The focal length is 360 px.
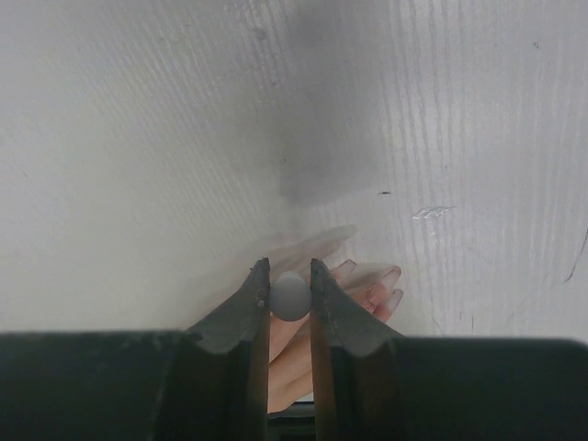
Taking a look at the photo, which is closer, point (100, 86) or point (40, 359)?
point (40, 359)

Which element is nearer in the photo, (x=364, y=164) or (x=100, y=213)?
(x=364, y=164)

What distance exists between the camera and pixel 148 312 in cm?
23.8

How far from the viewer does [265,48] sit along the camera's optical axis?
0.433ft

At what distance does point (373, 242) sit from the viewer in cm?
18.0

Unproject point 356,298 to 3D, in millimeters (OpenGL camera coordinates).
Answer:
(32, -39, -190)

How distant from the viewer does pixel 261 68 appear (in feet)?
0.45

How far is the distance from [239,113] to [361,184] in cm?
6.1

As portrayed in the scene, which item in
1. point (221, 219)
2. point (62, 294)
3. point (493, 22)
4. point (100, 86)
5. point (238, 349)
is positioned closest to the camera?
point (238, 349)

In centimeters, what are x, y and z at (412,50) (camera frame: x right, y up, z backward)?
(4.2, 6.2, -12.6)

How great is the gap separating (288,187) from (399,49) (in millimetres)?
72

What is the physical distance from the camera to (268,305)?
112mm

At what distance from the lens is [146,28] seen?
13.3 cm

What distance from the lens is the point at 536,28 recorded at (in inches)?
4.65

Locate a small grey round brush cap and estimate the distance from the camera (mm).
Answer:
(291, 296), 123 mm

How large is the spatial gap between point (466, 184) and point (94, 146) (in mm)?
170

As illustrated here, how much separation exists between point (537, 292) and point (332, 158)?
132 mm

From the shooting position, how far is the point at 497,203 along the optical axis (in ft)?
0.52
